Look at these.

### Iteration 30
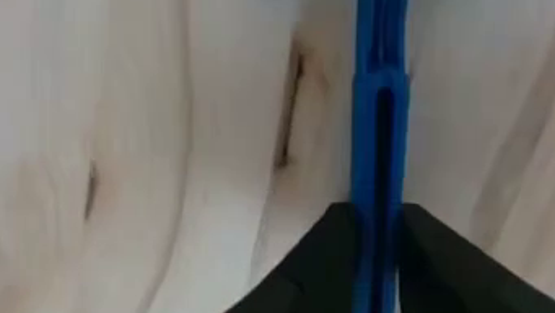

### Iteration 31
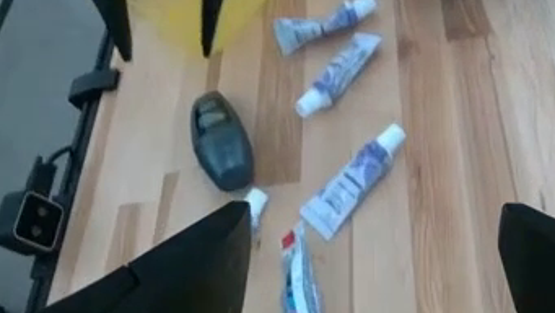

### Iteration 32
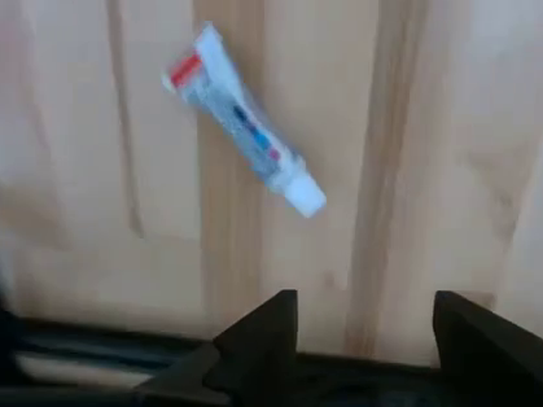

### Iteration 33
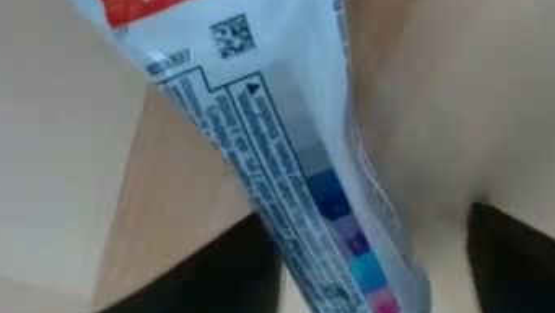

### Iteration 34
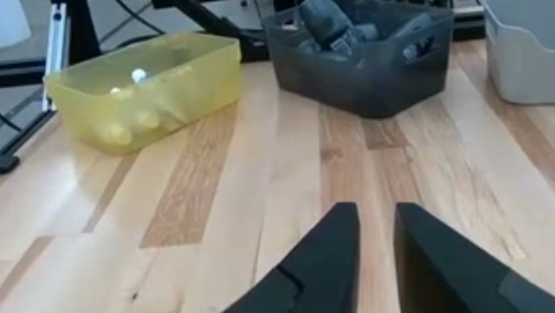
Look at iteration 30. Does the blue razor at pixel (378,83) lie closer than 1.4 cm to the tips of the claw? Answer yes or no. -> No.
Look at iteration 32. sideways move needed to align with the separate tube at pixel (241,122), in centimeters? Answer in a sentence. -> Lining my fingers up with the separate tube at pixel (241,122) takes a sideways move of 5.2 cm to the left.
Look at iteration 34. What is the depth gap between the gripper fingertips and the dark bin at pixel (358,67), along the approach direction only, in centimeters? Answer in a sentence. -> The forward offset of the dark bin at pixel (358,67) from the gripper's fingertips along the gripper's pointing direction is 40.6 cm.
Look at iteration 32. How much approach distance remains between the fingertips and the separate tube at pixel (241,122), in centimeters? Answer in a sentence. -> Ignoring sideways offset, the separate tube at pixel (241,122) is ahead of the fingertips along the tool axis by 11.4 cm.
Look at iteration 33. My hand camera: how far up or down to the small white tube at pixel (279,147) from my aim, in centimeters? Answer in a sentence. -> In the eye-in-hand camera, the up/down gap between the gripper's aim and the small white tube at pixel (279,147) is 2.9 cm up.
